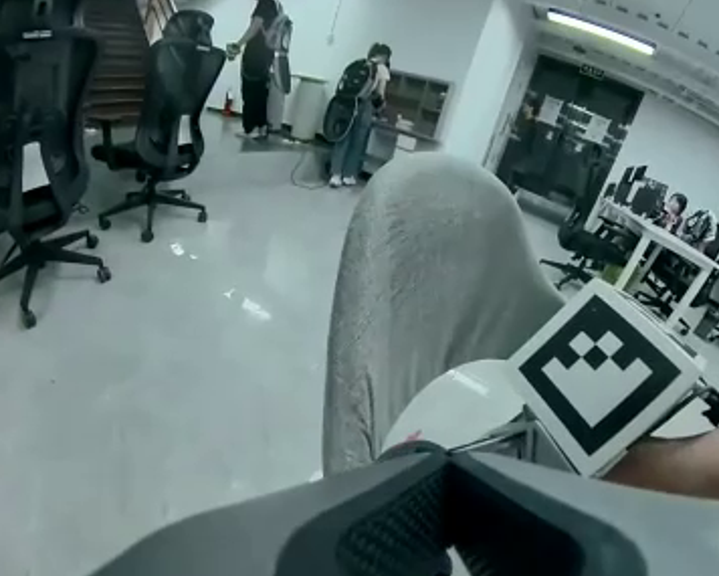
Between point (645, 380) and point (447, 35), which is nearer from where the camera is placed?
point (645, 380)

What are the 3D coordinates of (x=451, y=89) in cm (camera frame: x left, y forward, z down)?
(-80.1, 263.9, -196.8)

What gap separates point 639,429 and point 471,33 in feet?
11.67

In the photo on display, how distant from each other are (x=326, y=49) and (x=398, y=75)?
1.16 m

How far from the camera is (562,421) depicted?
0.321ft

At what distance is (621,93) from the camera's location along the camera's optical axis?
3.03 meters

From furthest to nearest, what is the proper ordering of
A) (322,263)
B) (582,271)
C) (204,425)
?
(582,271) → (322,263) → (204,425)

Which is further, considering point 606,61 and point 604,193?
point 604,193

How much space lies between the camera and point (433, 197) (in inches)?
10.12

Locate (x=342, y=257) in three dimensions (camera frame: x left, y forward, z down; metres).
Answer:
(0.011, 0.199, -0.019)

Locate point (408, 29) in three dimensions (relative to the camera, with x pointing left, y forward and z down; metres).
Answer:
(-0.360, 2.699, -2.729)

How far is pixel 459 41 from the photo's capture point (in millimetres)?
2469

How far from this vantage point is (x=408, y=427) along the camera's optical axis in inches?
35.64

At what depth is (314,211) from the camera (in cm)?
236.0

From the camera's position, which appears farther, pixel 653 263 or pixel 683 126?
pixel 683 126

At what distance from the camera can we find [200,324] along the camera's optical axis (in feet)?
3.84

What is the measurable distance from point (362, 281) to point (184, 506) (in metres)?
0.80

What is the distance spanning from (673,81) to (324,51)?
4.45m

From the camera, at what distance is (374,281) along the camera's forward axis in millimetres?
203

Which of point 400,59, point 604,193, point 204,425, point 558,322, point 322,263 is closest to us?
point 558,322

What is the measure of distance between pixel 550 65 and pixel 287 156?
4.16m

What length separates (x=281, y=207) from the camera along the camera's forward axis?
2320 millimetres

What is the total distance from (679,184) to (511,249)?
5118mm
